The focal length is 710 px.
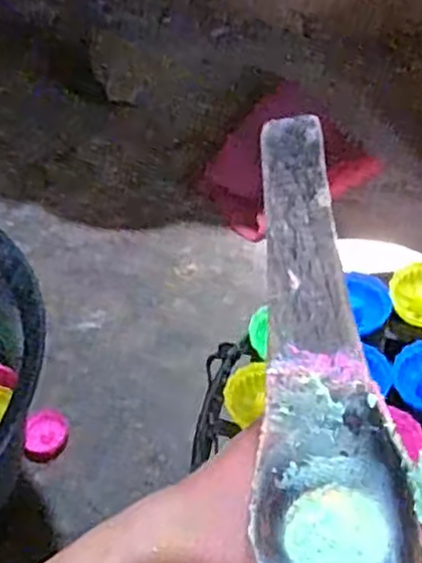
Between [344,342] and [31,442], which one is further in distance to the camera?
[31,442]

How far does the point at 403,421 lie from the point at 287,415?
280 millimetres

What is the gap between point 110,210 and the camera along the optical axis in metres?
1.34

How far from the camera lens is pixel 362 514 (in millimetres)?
250

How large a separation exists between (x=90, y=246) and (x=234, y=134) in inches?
13.80

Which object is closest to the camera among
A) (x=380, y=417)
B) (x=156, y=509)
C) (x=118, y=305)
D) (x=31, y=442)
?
(x=380, y=417)

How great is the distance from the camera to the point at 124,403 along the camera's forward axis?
3.477 ft

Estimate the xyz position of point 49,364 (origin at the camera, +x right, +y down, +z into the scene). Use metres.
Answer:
(-0.232, 0.125, 1.054)

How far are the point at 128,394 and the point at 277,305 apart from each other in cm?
84.2

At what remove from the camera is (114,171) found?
1.35 meters

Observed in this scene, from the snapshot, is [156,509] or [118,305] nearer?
[156,509]

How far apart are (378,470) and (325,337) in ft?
0.17

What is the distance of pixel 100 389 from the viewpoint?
1057 millimetres

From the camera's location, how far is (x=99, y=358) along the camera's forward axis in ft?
3.57

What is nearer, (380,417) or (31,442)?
(380,417)

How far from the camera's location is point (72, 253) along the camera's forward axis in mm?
1207

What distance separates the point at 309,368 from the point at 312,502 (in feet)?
0.17

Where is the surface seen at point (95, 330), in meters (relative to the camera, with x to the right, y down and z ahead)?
(-0.174, 0.080, 1.113)

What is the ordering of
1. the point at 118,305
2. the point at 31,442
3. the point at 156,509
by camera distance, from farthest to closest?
1. the point at 118,305
2. the point at 31,442
3. the point at 156,509

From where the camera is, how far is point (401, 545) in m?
0.25

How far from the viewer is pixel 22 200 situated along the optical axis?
4.326ft

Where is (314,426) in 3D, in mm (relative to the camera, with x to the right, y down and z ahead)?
(38, 54, 253)

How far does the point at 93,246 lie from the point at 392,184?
542 mm
